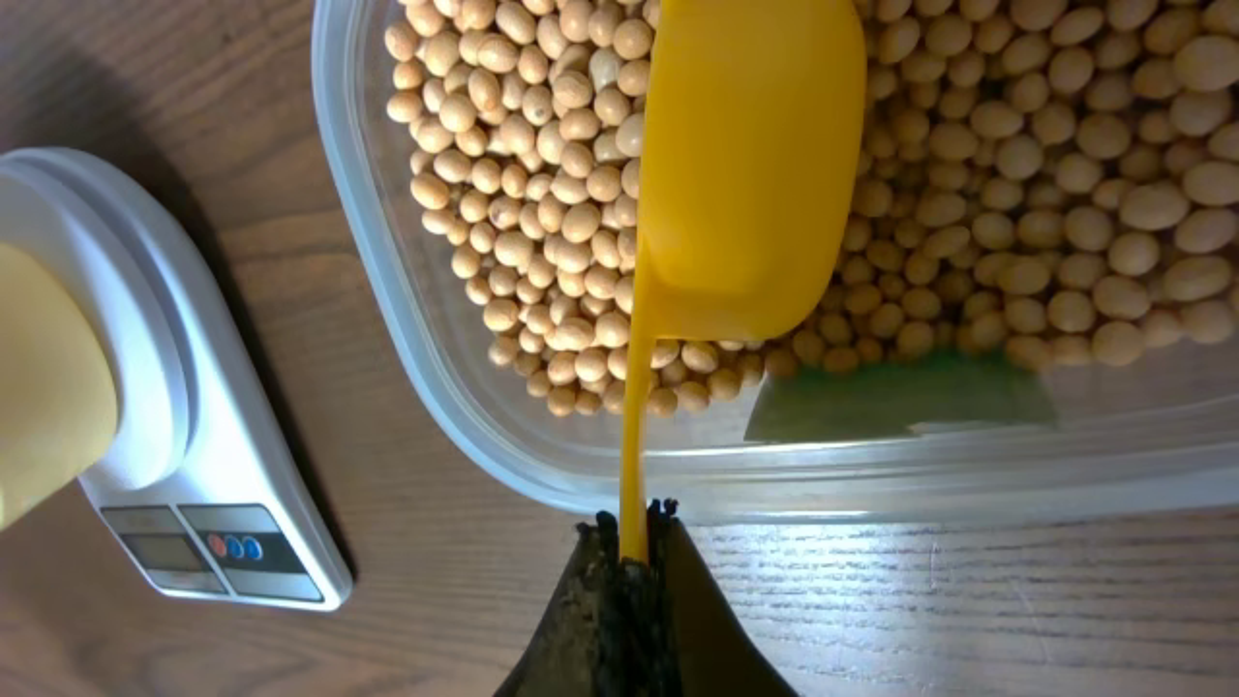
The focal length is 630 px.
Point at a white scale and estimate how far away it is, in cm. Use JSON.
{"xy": [196, 486], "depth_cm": 27.5}
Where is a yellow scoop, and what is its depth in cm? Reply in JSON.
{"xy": [755, 103], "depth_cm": 7.8}
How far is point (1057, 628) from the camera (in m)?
0.165
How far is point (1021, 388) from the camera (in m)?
0.101
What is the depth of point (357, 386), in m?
0.244
